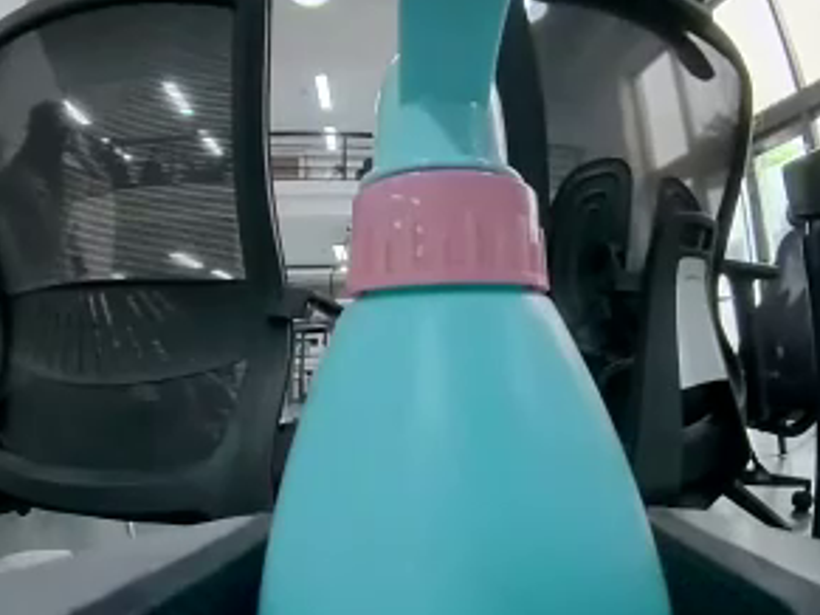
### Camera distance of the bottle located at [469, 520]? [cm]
about 6.8 centimeters

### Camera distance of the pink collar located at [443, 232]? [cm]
about 8.3 centimeters

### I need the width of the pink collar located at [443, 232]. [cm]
about 2.4 centimeters

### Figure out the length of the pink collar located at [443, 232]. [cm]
about 4.1 centimeters

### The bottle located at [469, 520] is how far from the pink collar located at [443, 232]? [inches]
about 2.1 inches

